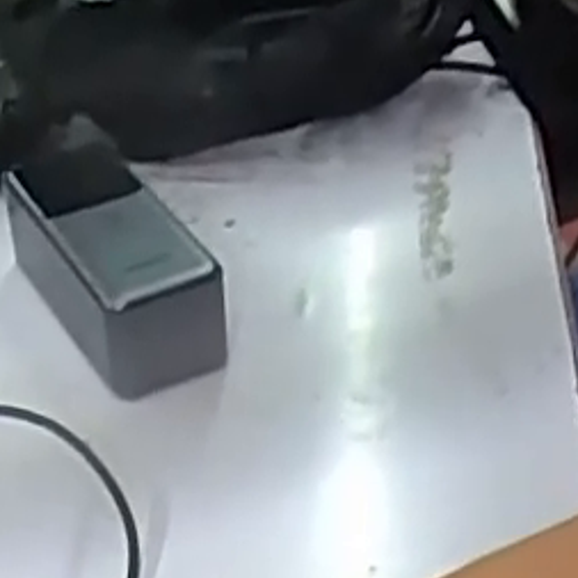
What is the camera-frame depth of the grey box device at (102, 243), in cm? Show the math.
Edge pixels: (52, 134), (223, 365)
Actual size across the line of sight ≈ 12.5 cm
Size in the image = √((223 - 52)² + (365 - 134)²) = 287 px
Focal length ≈ 1340 px
Distance = focal length × actual size / size in the image = 1340 × 12.5 / 287 = 58.4 cm
